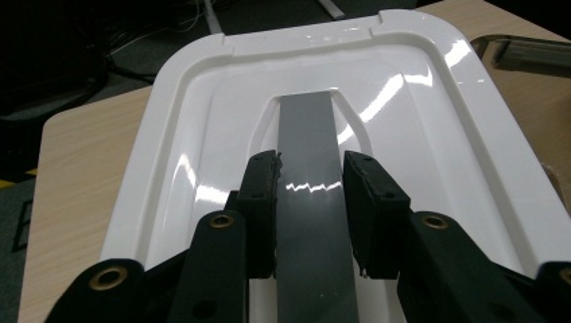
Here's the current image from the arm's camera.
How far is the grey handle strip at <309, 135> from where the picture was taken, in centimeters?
Approx. 10.8cm
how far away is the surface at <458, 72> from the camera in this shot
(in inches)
Approx. 5.1in
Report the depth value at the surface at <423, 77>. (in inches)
Approx. 5.5in
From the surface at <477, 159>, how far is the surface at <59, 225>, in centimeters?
Approx. 38.2cm
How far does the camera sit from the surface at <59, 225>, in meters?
Approx. 0.313m
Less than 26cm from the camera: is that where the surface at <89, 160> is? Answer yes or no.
No
